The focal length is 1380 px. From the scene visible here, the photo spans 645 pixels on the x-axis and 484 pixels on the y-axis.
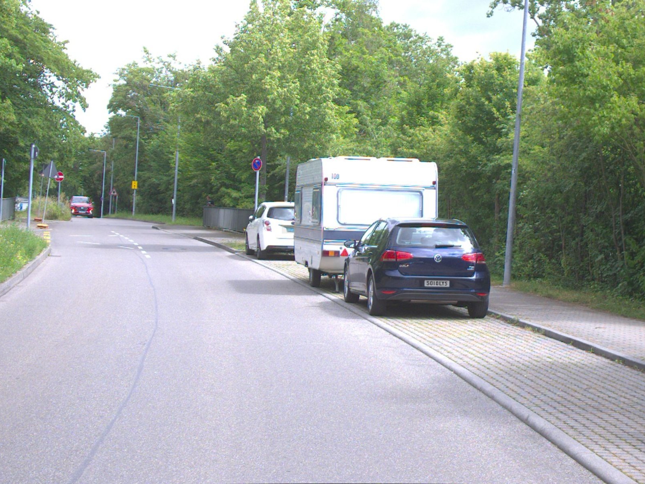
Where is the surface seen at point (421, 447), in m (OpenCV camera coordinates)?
(0.67, 1.38, 9.35)

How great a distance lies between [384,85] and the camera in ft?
203

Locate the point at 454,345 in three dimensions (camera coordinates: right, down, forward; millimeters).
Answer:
(1548, 1205, 16202)

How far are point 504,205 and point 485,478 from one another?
26.0 metres

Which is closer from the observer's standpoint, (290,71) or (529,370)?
(529,370)

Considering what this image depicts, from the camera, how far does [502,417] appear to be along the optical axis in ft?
35.1

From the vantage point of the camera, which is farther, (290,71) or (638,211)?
(290,71)

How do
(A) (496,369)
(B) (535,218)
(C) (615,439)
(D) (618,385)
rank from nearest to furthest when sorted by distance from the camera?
(C) (615,439)
(D) (618,385)
(A) (496,369)
(B) (535,218)

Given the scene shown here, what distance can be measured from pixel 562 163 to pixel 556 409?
667 inches

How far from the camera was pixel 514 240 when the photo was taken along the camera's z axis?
31.8 m

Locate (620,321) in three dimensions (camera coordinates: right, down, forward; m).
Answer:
(4.34, 1.15, 20.05)

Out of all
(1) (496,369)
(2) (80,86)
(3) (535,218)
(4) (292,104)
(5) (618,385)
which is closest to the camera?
(5) (618,385)

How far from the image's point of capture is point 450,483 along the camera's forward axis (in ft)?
26.6

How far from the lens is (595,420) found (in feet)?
34.3

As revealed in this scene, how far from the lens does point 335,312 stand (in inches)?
841

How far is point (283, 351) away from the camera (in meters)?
15.6

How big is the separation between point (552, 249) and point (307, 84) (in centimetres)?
1697

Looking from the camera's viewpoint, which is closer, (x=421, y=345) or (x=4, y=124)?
(x=421, y=345)

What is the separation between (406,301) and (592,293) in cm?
673

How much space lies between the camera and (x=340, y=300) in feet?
79.1

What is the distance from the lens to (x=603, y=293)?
23531 millimetres

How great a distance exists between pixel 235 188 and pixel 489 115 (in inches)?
1538

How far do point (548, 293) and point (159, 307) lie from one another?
766 centimetres
